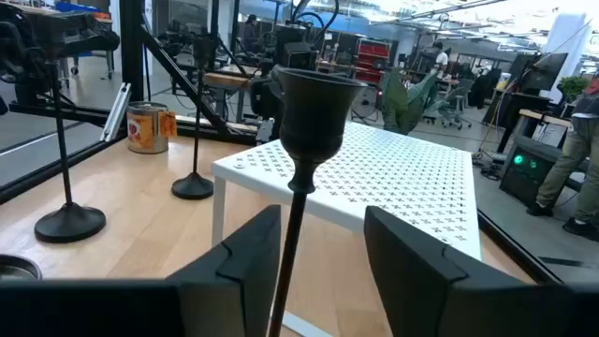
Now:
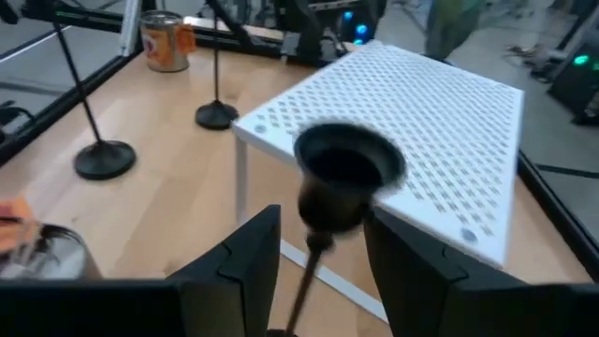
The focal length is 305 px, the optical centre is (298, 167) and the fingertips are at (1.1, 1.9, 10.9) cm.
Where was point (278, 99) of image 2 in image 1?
[256, 149]
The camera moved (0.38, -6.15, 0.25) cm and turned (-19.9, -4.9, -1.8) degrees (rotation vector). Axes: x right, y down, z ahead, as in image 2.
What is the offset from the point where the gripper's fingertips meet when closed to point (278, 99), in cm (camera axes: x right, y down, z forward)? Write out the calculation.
In image 1: (256, 149)
Lens distortion: small
With the camera's turn undone = (256, 149) rotated by (19.9, 4.9, 1.8) degrees = (283, 35)
Disparity in y = 35 - 99 = -64 px
Pixels from centre = 35 - 167 = -132 px
Depth = (focal length * move down - pixels from centre * move ahead) / disparity = (305 * (-6.15) - (-132) * 0.25) / (-64) = (-1875.75 - (-33)) / (-64) = -1842.75 / (-64) = 28.8 cm
Right of the camera = (x - centre x) * depth / focal length = (278 - 298) * 28.8 / 305 = -1.9 cm
Down from the camera = (y - centre y) * depth / focal length = (99 - 167) * 28.8 / 305 = -6.4 cm
Offset = (right, down, depth) - fingertips = (-1.9, -6.4, 28.8) - (1.1, 1.9, 10.9) = (-3.0, -8.3, 17.9) cm
Between the fingers? no
